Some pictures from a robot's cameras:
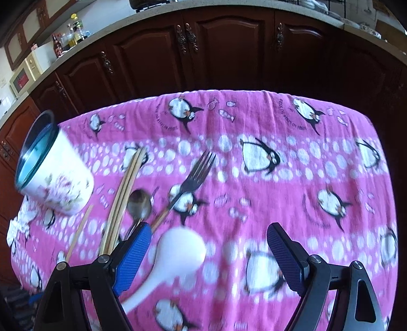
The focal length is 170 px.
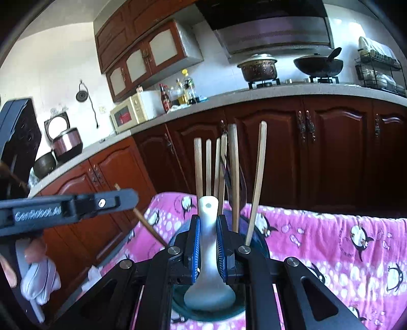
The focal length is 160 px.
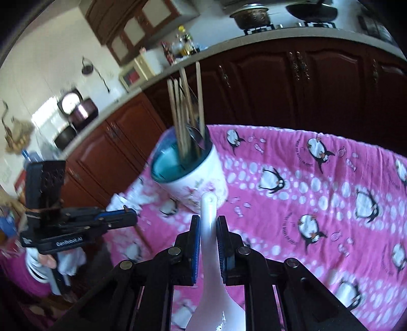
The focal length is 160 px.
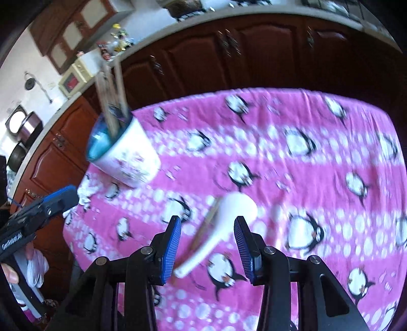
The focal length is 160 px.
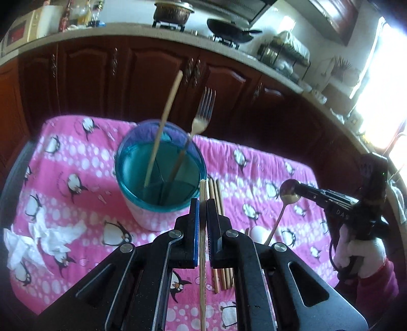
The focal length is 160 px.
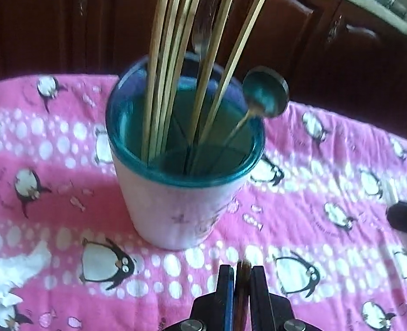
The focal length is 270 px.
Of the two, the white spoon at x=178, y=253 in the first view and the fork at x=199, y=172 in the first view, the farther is the fork.
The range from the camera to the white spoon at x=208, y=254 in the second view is eleven centimetres.
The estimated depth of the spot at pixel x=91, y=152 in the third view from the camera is ninety-two centimetres.
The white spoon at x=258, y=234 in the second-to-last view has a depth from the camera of thirty centimetres.
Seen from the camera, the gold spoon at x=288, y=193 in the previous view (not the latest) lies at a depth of twenty-two centimetres.
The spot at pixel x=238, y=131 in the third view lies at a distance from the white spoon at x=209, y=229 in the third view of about twenty-eight centimetres.
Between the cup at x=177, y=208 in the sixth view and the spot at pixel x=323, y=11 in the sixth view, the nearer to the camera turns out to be the cup at x=177, y=208 in the sixth view.
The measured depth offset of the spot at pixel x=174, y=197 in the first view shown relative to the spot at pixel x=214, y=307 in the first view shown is nine centimetres.
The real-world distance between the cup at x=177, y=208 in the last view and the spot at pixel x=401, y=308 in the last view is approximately twenty-nine centimetres.
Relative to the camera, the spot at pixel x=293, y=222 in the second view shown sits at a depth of twenty-three centimetres.
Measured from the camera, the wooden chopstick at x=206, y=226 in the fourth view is twenty-one centimetres away.
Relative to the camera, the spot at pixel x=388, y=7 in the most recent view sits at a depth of one hundred one centimetres.
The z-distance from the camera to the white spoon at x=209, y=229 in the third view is eleven centimetres.
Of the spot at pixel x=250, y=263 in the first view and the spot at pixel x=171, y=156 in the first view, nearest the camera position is the spot at pixel x=250, y=263 in the first view.
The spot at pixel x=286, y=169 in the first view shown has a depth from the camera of twenty centimetres.
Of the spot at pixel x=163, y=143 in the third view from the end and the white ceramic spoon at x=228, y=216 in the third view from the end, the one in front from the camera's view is the white ceramic spoon at x=228, y=216 in the third view from the end.
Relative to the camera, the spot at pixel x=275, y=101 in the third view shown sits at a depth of seventy-one centimetres.
